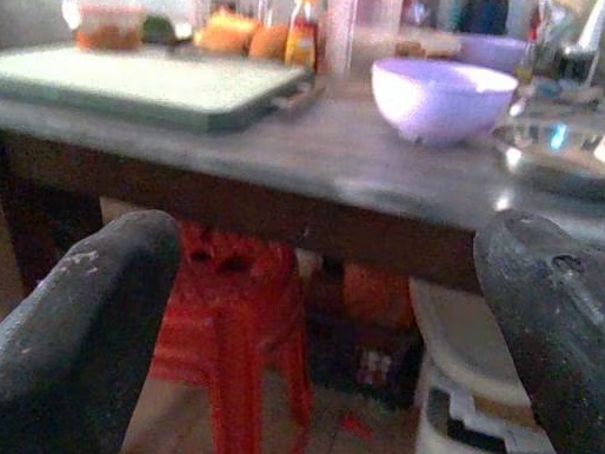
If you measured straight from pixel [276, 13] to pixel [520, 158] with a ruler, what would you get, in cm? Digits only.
52.6
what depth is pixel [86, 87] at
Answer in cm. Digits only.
46.9
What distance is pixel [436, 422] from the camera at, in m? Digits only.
0.758
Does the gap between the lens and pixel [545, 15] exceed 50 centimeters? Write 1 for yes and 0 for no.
1
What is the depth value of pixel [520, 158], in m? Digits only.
0.378
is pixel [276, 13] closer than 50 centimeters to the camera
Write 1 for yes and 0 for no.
0
